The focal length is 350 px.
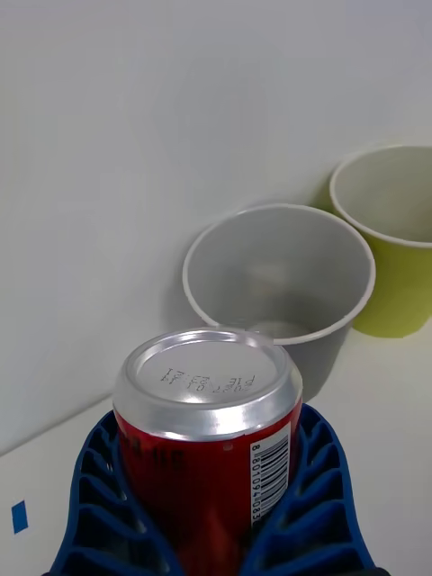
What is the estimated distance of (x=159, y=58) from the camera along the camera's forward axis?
316 millimetres

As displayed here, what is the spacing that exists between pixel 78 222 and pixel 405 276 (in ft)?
1.25

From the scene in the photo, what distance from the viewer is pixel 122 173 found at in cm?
35.5

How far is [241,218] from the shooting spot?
18.15 inches

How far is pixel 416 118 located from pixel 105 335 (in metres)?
0.54

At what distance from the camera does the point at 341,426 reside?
19.41 inches

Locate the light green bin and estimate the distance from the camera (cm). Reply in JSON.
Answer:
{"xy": [396, 244], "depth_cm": 38.6}

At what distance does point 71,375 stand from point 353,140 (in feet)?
1.68

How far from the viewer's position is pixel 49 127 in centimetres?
30.3

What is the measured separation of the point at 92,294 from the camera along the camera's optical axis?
422mm

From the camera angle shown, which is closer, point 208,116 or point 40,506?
point 208,116

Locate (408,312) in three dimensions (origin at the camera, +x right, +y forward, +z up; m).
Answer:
(0.272, 0.495, -0.032)

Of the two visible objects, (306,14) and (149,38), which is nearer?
(149,38)

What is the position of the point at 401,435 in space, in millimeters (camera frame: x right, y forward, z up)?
(251, 471, -195)

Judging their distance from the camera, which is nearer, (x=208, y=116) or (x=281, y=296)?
(x=208, y=116)

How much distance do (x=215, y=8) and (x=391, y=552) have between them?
0.59 metres

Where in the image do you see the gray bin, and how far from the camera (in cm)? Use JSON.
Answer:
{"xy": [280, 280], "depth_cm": 54.1}

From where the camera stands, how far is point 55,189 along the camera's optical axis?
0.33 meters

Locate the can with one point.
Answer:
[210,432]

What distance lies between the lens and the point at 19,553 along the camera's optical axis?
1.473ft
